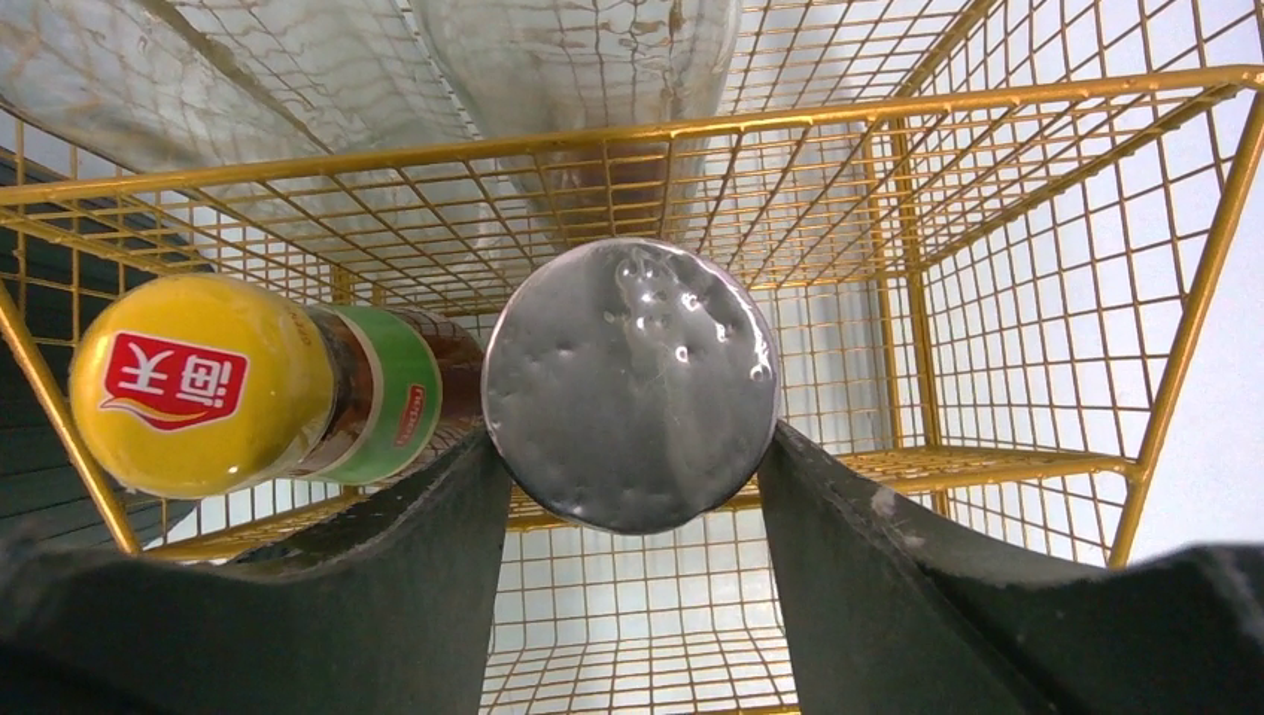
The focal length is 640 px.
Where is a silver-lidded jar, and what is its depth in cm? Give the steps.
Pixel: (629, 365)
Edges: (487, 349), (773, 421)
Span in the image = sqrt((773 - 487)**2 + (421 - 349)**2) = 295 px
True span ~ 5.5 cm
Distance = focal length * true span / span in the image = 640 * 5.5 / 295 = 11.9 cm
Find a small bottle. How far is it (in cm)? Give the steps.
Pixel: (243, 388)
Edges: (270, 292), (282, 475)
Span in the image = sqrt((282 - 270)**2 + (475 - 292)**2) = 183 px
True span ~ 2.7 cm
Distance = focal length * true span / span in the image = 640 * 2.7 / 183 = 9.4 cm
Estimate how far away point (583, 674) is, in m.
0.30
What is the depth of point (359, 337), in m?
0.12
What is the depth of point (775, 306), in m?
0.31
